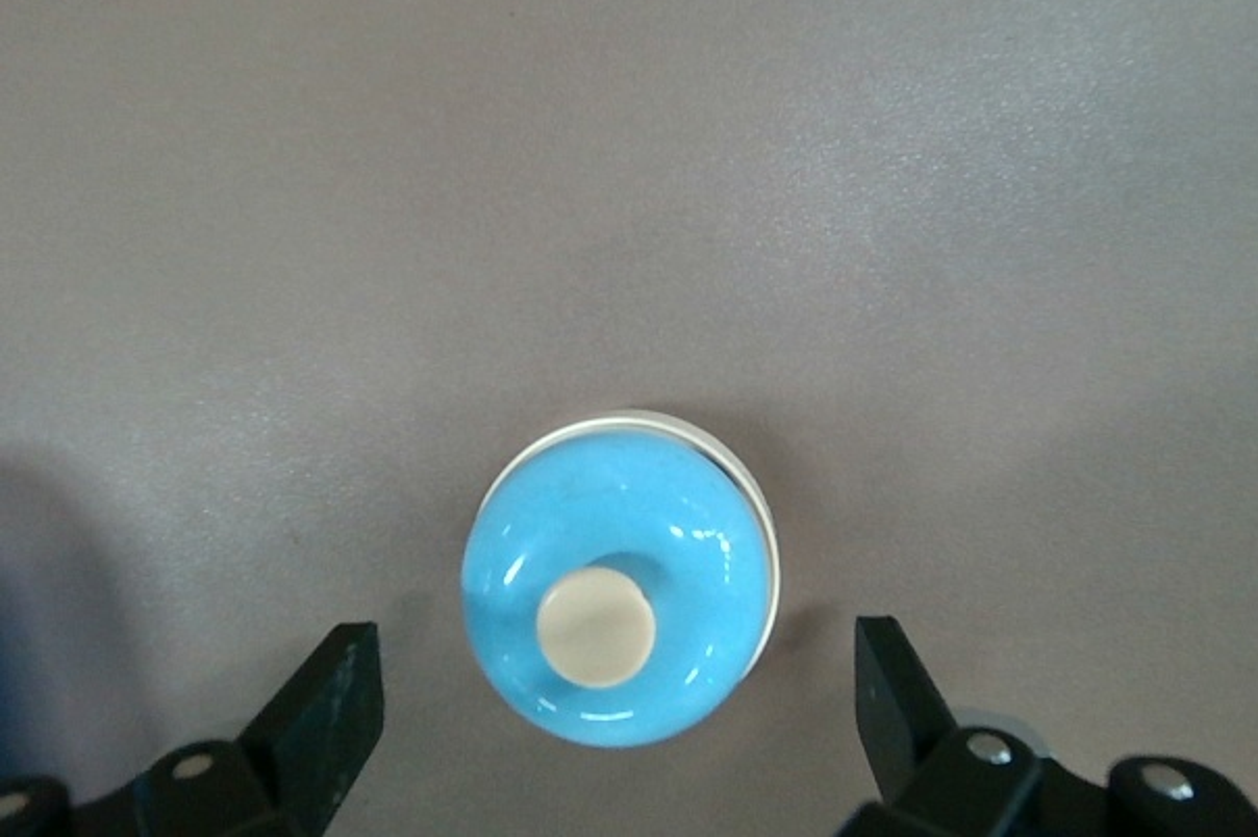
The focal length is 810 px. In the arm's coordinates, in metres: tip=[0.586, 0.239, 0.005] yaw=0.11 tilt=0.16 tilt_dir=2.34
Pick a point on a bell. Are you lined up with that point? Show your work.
Bell: pixel (621, 606)
Where the gripper would land: (618, 633)
Offset right in the image ≈ 0.005 m
Offset up in the image ≈ 0.014 m
Image right, in the arm's axes = (cos(yaw), sin(yaw)) = (cos(0.11), sin(0.11)) = (0.994, 0.110)
Image up, in the arm's axes = (-sin(yaw), cos(yaw)) = (-0.110, 0.994)
Move = offset right * image right + offset up * image up = 0.005 * (0.994, 0.110) + 0.014 * (-0.110, 0.994) = (0.003, 0.014) m
New position = tip + move = (0.586, 0.239) + (0.003, 0.014) = (0.589, 0.253) m
Distance to move = sqrt(0.003^2 + 0.014^2) = 0.014 m
Lined up (within 0.02 m)? 0.014 < 0.02, so yes
